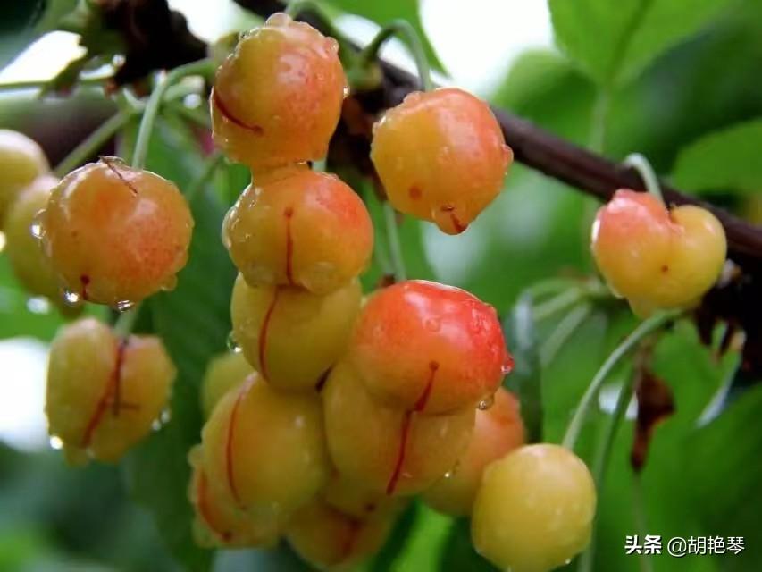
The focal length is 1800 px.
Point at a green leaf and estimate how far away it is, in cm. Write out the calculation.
Location: (524, 365)
Endpoints: (519, 299), (533, 442)
Apparent span = √((533 − 519)² + (442 − 299)²) = 144 px
Real span ≈ 2.2 cm
Depth = focal length × real span / apparent span = 1800 × 2.2 / 144 = 27.5 cm
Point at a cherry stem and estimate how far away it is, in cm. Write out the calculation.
Location: (607, 371)
Endpoints: (562, 442), (671, 310)
Apparent span = √((671 − 562)² + (442 − 310)²) = 171 px
Real span ≈ 2.6 cm
Depth = focal length × real span / apparent span = 1800 × 2.6 / 171 = 27.4 cm
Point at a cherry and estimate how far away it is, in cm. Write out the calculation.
Location: (430, 347)
Endpoints: (355, 332), (512, 363)
Apparent span = √((512 − 355)² + (363 − 332)²) = 160 px
Real span ≈ 2.0 cm
Depth = focal length × real span / apparent span = 1800 × 2.0 / 160 = 22.5 cm
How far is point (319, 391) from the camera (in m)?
0.243
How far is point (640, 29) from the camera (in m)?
0.315
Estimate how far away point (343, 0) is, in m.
0.318
